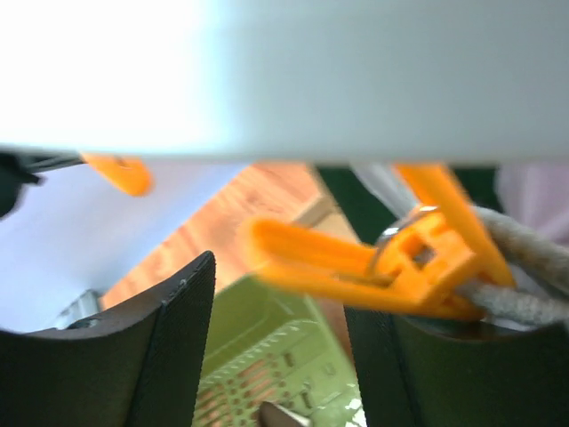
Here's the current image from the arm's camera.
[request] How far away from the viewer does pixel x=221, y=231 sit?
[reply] 0.781 m.
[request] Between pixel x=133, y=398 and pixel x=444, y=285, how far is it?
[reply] 0.071 m.
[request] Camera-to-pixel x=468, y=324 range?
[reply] 0.072 m.
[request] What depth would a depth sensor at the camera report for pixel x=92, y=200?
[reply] 0.769 m.
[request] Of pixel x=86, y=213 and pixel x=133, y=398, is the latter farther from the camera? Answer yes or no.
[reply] No.
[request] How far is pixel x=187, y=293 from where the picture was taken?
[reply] 0.104 m.
